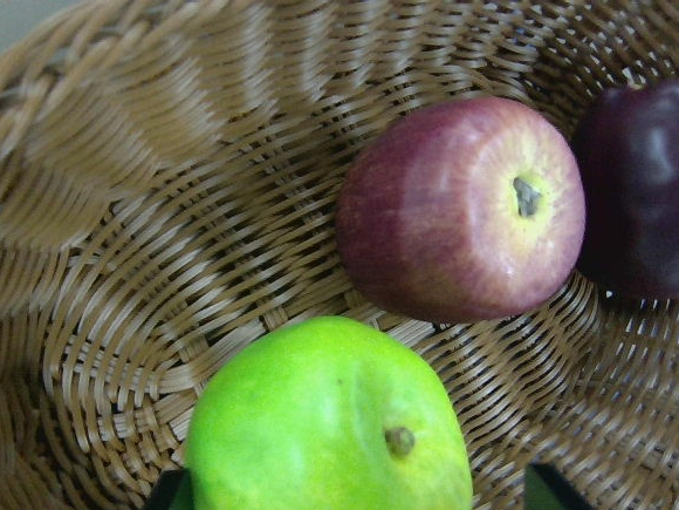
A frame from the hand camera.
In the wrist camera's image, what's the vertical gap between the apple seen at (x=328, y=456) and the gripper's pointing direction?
2.0 centimeters up
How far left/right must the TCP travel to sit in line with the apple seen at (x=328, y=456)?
0.8 centimeters to the left
